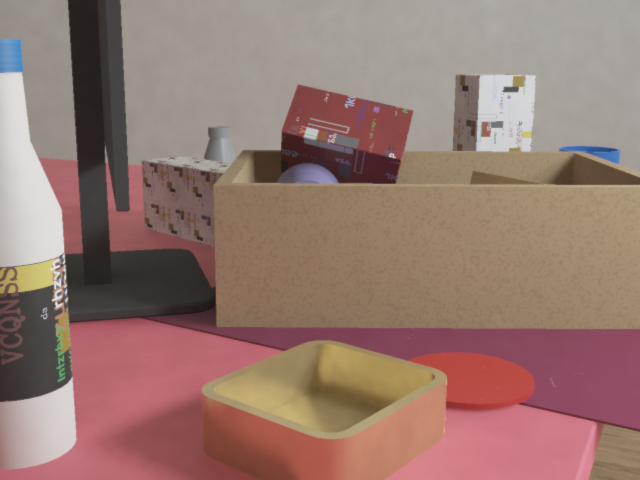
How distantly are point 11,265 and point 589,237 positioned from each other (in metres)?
0.451

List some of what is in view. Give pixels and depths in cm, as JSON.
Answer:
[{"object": "monitor", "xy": [132, 271], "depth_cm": 81.8}, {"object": "coaster", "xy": [480, 380], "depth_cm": 56.1}]

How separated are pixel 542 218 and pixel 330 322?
0.194 metres

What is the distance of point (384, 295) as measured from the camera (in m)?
0.676

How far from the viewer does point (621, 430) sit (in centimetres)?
209.3

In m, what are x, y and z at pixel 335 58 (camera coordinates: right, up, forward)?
(0.074, 0.861, 3.856)

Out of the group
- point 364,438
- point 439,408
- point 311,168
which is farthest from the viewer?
point 311,168

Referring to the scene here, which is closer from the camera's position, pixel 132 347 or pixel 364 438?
pixel 364 438

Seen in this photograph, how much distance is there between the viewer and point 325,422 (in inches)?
19.73

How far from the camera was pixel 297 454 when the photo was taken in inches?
16.46

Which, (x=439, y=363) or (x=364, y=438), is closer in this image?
(x=364, y=438)

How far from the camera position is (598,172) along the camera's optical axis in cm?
82.0

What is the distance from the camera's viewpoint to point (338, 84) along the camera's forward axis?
3.884 meters

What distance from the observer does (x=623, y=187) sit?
25.84 inches

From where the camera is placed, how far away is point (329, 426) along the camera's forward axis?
1.627 feet

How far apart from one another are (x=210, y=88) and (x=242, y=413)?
3.553 metres

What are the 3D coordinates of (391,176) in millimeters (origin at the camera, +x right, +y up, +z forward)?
(73, 65, 831)

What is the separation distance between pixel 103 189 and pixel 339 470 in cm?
43.4
